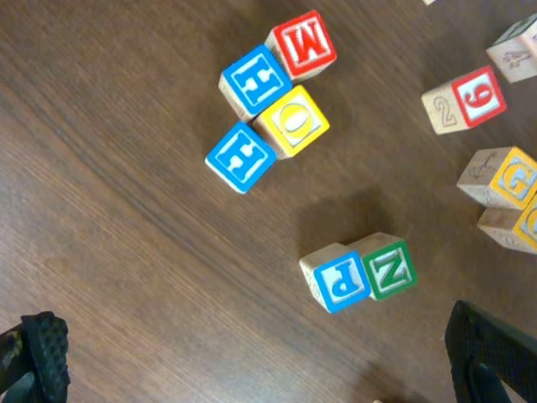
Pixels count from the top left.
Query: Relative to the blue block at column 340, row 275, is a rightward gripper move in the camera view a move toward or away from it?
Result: toward
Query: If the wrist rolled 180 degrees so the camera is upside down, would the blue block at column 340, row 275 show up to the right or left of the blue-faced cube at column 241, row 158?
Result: left
